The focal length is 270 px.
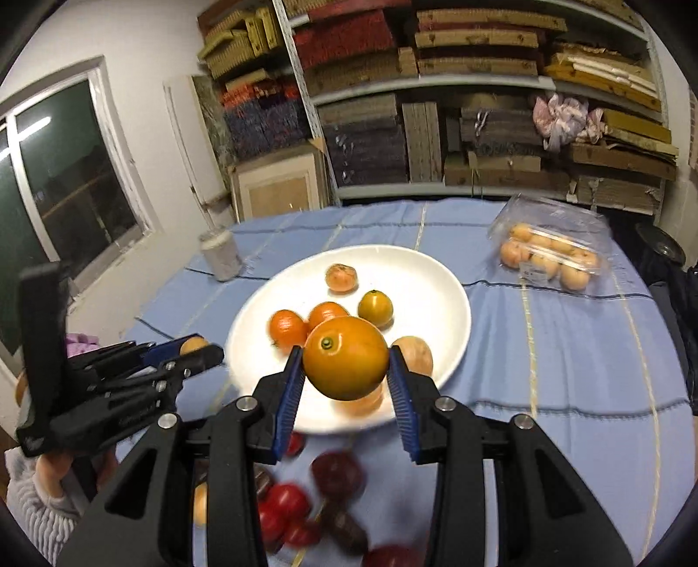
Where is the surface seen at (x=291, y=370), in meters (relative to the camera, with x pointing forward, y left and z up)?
(0.098, 0.021, -0.032)

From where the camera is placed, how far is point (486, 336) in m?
0.247

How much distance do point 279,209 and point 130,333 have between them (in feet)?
3.719

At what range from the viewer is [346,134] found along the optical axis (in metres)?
1.166

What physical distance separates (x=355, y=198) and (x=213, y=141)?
0.959 meters

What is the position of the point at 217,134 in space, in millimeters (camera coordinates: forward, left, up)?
(1328, 789, 944)

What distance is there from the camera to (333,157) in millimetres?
1267

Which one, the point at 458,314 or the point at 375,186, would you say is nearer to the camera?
the point at 458,314

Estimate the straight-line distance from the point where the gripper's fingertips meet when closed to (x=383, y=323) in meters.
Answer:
0.147

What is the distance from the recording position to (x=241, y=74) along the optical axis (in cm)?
119.9

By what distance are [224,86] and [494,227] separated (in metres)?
1.816

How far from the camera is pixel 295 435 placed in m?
0.194

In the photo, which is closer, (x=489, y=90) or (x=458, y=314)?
(x=458, y=314)

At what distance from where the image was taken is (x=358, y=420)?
179 mm

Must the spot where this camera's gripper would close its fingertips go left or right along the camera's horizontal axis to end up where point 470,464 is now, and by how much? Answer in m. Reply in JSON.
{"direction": "right", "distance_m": 0.029}

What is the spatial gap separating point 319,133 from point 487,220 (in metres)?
1.098

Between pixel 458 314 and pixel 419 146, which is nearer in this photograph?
pixel 458 314

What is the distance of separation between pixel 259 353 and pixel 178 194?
138.0 cm

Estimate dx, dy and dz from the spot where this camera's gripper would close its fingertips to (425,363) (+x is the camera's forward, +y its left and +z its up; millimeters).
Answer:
(65, -61, -22)

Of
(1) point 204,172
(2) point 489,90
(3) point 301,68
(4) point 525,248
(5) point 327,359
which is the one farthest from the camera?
(1) point 204,172

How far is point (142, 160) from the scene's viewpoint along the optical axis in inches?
38.48

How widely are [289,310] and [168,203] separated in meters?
1.364

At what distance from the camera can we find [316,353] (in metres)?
0.104

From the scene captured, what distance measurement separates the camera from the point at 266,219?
26.26 inches

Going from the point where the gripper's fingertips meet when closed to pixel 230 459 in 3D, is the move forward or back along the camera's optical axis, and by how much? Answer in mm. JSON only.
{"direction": "back", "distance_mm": 78}

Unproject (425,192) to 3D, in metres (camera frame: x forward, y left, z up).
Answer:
(1.202, -0.388, 0.458)

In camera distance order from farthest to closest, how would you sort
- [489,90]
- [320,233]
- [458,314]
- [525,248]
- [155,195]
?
[155,195]
[489,90]
[320,233]
[525,248]
[458,314]
